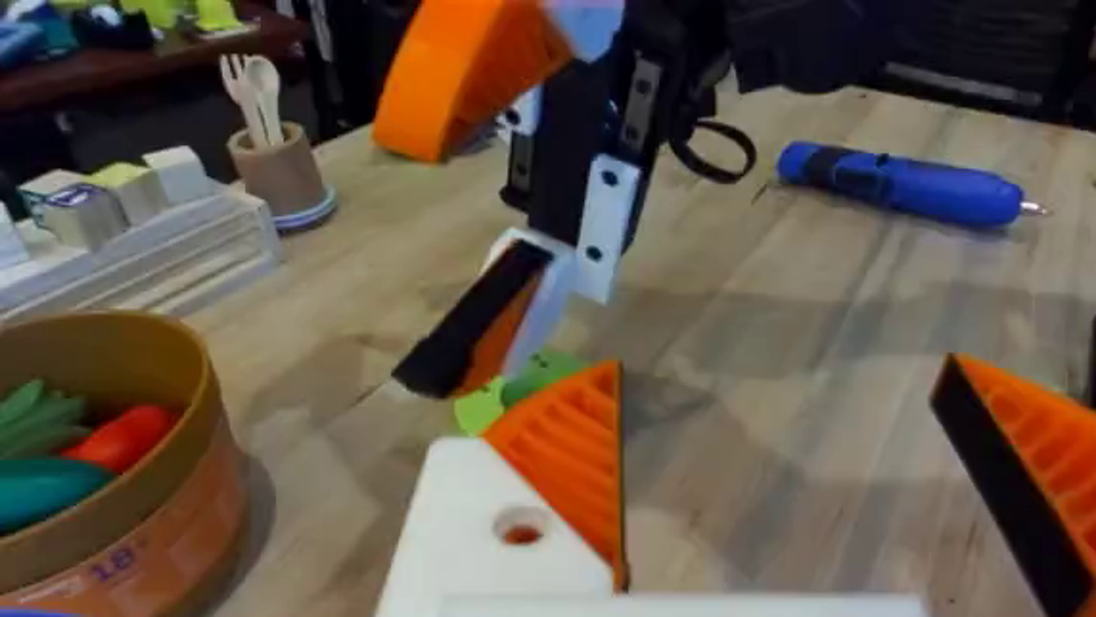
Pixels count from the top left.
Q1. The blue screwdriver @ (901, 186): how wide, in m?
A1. Roughly 0.043 m

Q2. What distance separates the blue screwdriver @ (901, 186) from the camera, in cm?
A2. Roughly 59.8 cm

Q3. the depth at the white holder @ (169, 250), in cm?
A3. Roughly 48.0 cm

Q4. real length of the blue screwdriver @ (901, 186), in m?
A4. Roughly 0.227 m

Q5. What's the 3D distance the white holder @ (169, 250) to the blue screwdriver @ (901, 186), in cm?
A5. Roughly 57.0 cm

